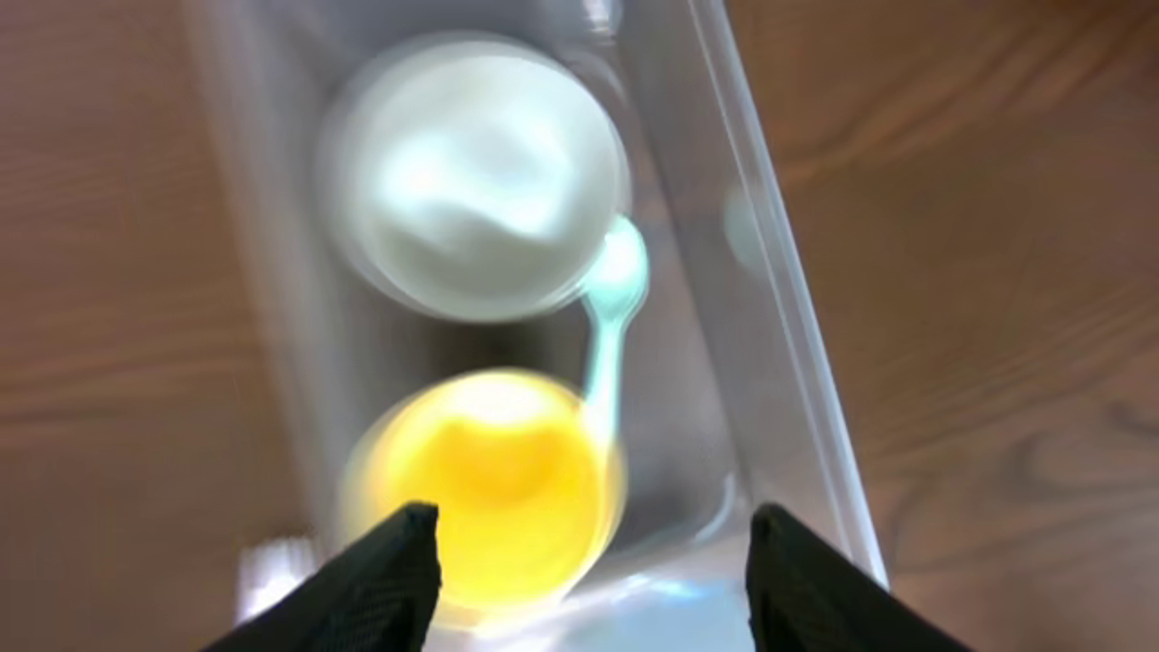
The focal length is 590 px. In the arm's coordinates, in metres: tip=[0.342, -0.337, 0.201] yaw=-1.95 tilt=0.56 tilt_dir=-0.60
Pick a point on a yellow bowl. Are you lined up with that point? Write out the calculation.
Yellow bowl: at (484, 446)
Going straight down, the gripper lands at: (536, 454)
Offset right in the image ~ -0.017 m
Offset up in the image ~ 0.003 m
Image right, in the arm's axes = (cos(yaw), sin(yaw)) = (cos(-1.95), sin(-1.95)) = (-0.370, -0.929)
Image up, in the arm's axes = (-sin(yaw), cos(yaw)) = (0.929, -0.370)
Move = offset right * image right + offset up * image up = -0.017 * (-0.370, -0.929) + 0.003 * (0.929, -0.370) = (0.009, 0.015) m
Goal = tip + move = (0.342, -0.337) + (0.009, 0.015) = (0.351, -0.322) m
Length of the move = sqrt(0.009**2 + 0.015**2) = 0.017 m
Lined up (within 0.02 m)? 0.017 < 0.02, so yes
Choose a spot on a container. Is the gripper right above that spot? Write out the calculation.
Container: at (734, 437)
Going straight down, the gripper lands at: (536, 454)
Offset right in the image ~ 0.113 m
Offset up in the image ~ -0.006 m (as if seen from straight overhead; perspective puts the point's pixel above the landing spot)
Image right, in the arm's axes = (cos(yaw), sin(yaw)) = (cos(-1.95), sin(-1.95)) = (-0.370, -0.929)
Image up, in the arm's axes = (-sin(yaw), cos(yaw)) = (0.929, -0.370)
Move = offset right * image right + offset up * image up = 0.113 * (-0.370, -0.929) + (-0.006) * (0.929, -0.370) = (-0.047, -0.103) m
Goal = tip + move = (0.342, -0.337) + (-0.047, -0.103) = (0.295, -0.440) m
Length of the move = sqrt((-0.047)**2 + (-0.103)**2) = 0.113 m
Lined up (within 0.02 m)? 0.113 >= 0.02, so no
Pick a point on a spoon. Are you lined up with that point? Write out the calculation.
Spoon: at (613, 288)
Going straight down, the gripper lands at: (536, 454)
Offset right in the image ~ 0.046 m
Offset up in the image ~ 0.072 m
Image right, in the arm's axes = (cos(yaw), sin(yaw)) = (cos(-1.95), sin(-1.95)) = (-0.370, -0.929)
Image up, in the arm's axes = (-sin(yaw), cos(yaw)) = (0.929, -0.370)
Move = offset right * image right + offset up * image up = 0.046 * (-0.370, -0.929) + 0.072 * (0.929, -0.370) = (0.050, -0.069) m
Goal = tip + move = (0.342, -0.337) + (0.050, -0.069) = (0.392, -0.406) m
Length of the move = sqrt(0.050**2 + (-0.069)**2) = 0.085 m
Lined up (within 0.02 m)? 0.085 >= 0.02, so no
